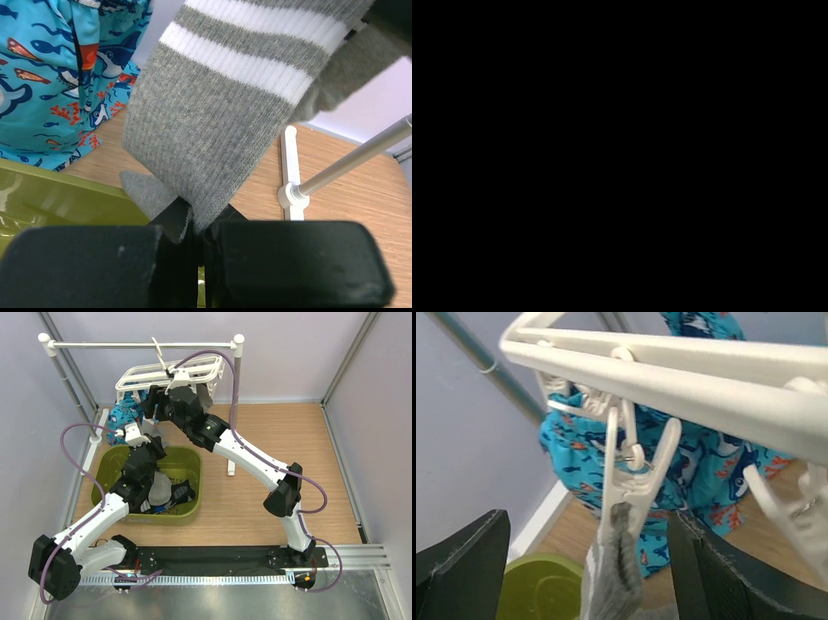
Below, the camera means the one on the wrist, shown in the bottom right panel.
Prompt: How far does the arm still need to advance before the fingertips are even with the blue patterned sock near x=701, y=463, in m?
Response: 0.200

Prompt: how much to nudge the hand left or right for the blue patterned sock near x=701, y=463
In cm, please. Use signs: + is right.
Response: 11.0

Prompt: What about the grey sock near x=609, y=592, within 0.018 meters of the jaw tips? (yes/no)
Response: no

